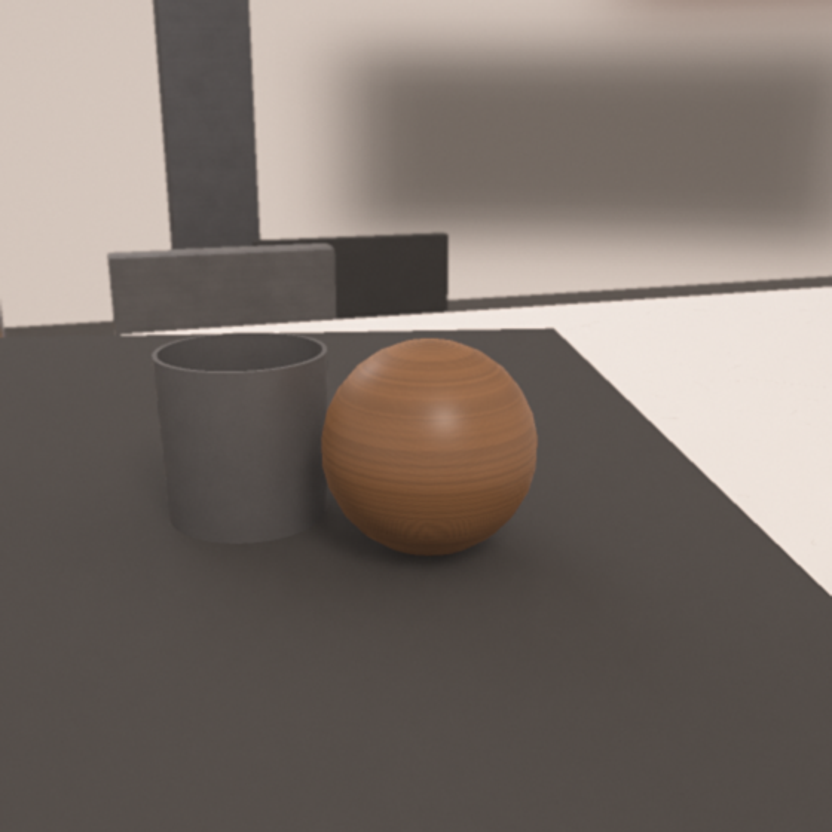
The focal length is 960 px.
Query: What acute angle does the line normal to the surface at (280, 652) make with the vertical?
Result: 0°.
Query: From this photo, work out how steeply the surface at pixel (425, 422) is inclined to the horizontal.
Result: 61°.
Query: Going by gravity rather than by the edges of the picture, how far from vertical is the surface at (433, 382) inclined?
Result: 53°.
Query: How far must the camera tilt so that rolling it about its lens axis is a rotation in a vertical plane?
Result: 18°.
